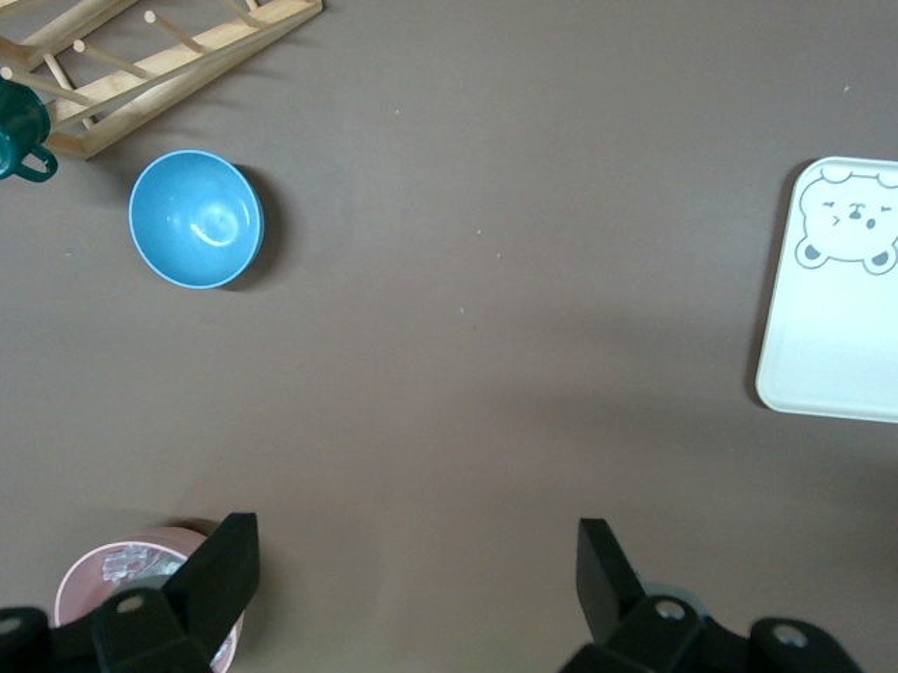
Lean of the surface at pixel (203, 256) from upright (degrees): 62°
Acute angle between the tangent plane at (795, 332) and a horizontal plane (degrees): 0°
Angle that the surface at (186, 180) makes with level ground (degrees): 42°
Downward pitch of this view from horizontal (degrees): 80°
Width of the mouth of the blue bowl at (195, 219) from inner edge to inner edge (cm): 12.3 cm
